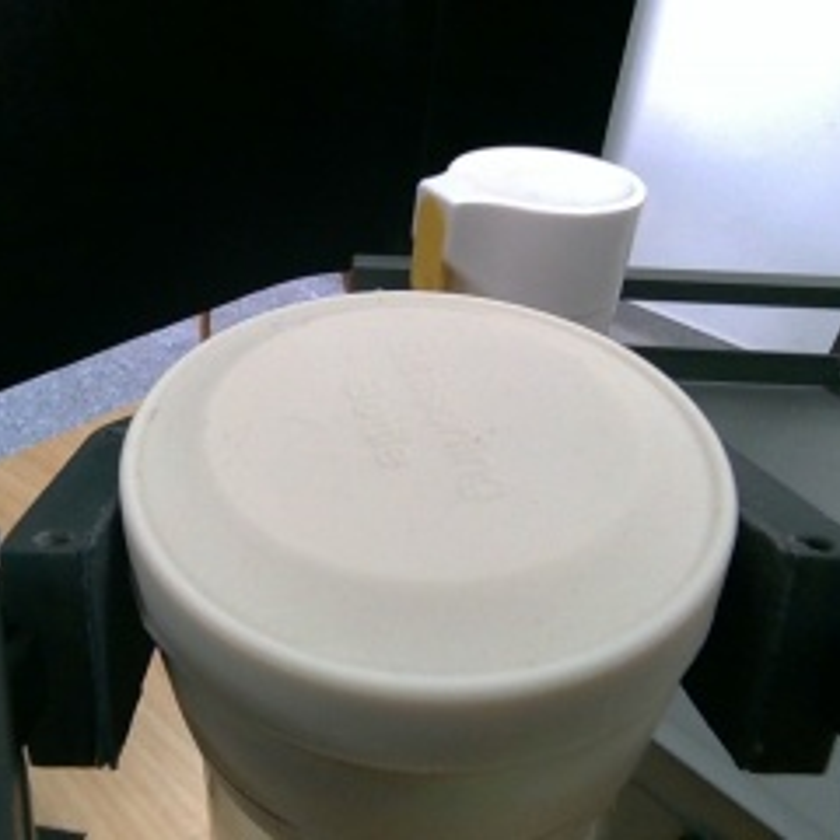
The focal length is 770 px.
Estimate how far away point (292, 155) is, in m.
1.293
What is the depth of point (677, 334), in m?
1.927
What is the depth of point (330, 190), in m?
1.375
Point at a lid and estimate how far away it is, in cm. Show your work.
Position in the image: (428, 477)
Endpoints: (124, 490), (733, 490)
Apparent size = 733 − 124 = 609 px
Actual size ≈ 5.7 cm
Distance from the camera = focal length × actual size / apparent size = 770 × 5.7 / 609 = 7.2 cm
